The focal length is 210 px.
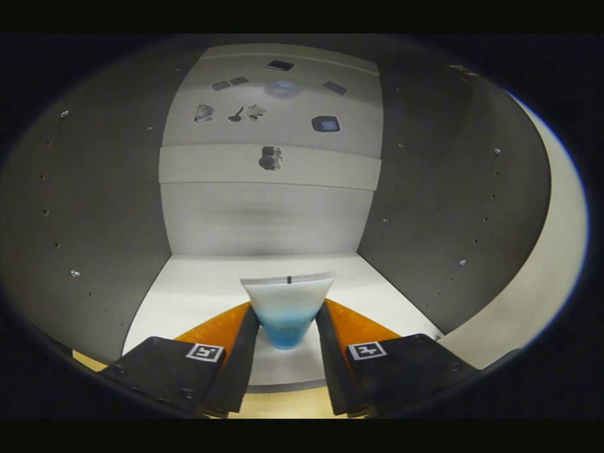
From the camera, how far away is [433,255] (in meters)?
0.237

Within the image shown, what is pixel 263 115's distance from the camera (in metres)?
0.300

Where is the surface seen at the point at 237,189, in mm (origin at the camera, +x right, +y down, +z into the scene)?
(-110, -75, 338)

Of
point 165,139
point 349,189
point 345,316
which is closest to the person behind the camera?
point 345,316

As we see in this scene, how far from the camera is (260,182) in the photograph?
1.124 feet

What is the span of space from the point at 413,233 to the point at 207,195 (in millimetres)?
345

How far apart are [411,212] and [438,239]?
0.075 metres

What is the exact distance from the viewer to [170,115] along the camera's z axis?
0.256 metres

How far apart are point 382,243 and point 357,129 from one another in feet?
0.820

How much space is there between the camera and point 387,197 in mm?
351

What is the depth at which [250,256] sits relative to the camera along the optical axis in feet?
1.293

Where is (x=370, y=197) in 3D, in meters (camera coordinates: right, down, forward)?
(0.139, -0.068, 0.398)

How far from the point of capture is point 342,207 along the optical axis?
15.57 inches

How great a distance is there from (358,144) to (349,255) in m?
0.263

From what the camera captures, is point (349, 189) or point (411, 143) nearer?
point (411, 143)

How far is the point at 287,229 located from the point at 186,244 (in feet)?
0.662

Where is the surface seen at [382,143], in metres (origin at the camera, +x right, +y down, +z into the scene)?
(0.161, -0.188, 0.356)

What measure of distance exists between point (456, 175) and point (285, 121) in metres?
0.282

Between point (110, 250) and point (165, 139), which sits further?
point (165, 139)

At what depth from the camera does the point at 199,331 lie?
87 millimetres

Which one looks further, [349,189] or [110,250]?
[349,189]

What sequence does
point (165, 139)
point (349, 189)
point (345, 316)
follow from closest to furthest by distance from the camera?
1. point (345, 316)
2. point (165, 139)
3. point (349, 189)

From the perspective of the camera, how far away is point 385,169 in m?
0.353
